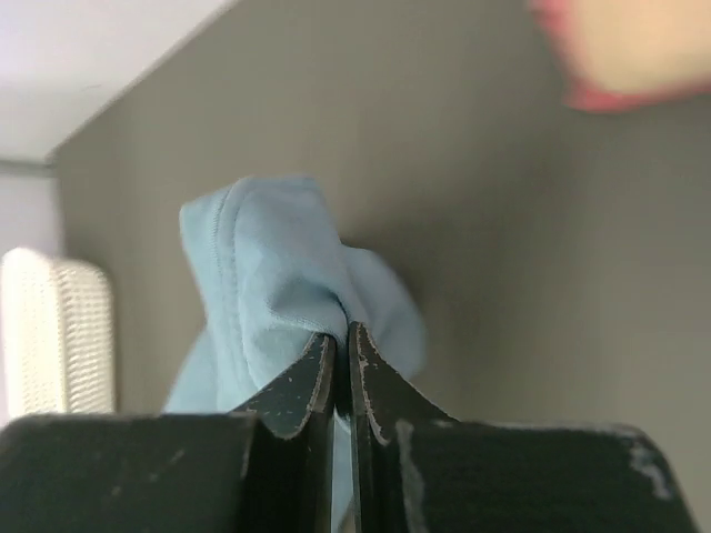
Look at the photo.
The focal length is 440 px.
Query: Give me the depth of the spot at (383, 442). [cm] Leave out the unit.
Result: 4.1
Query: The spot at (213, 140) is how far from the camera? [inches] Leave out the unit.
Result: 19.0
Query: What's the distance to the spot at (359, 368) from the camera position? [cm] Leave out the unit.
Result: 10.0
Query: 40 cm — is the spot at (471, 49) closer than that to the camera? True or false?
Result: True.
